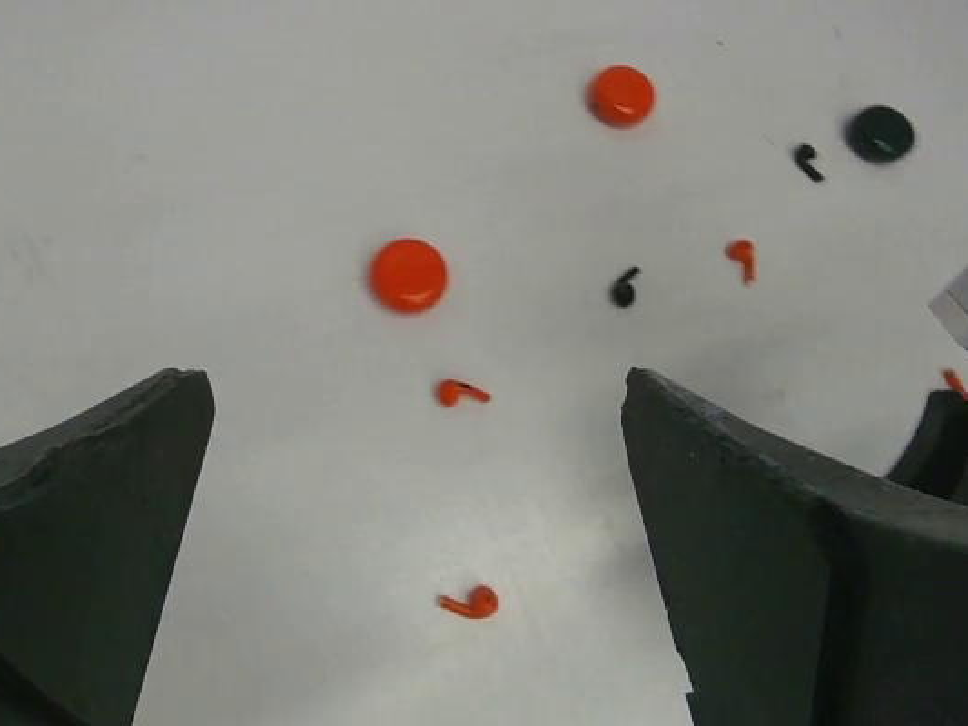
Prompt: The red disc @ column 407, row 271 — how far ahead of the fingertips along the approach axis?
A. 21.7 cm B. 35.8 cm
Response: A. 21.7 cm

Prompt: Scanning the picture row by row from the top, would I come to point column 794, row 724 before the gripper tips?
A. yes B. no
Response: B. no

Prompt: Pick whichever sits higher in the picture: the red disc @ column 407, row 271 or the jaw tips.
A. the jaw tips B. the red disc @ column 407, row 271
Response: B. the red disc @ column 407, row 271

